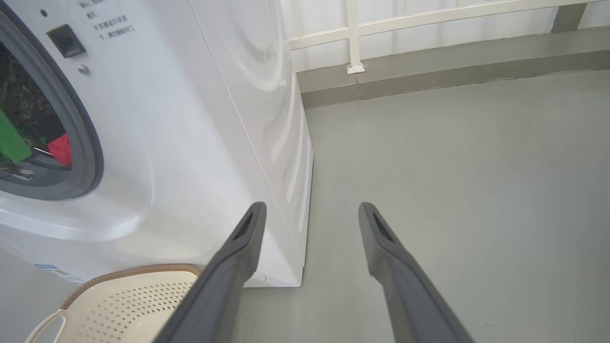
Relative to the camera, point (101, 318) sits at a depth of 0.42m.
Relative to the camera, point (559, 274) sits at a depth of 0.37m.
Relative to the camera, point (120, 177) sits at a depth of 0.28m.
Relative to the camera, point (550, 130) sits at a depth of 0.59m.
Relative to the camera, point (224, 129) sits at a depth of 0.21m.
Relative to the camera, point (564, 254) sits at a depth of 0.38m.
